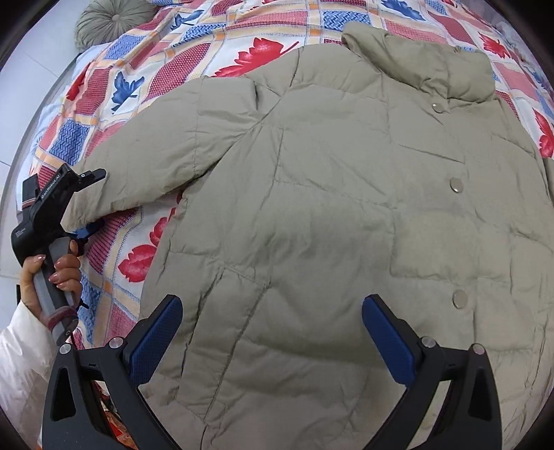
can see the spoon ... false
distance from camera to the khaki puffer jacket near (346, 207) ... 150 mm
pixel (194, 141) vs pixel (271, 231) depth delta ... 32 mm
